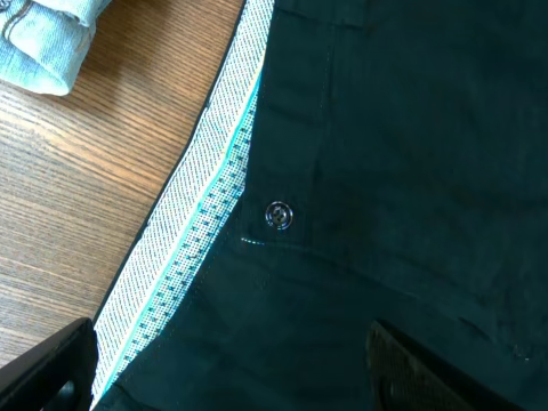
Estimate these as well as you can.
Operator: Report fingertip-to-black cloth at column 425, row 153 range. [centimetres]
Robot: My estimate: 18.0 cm.
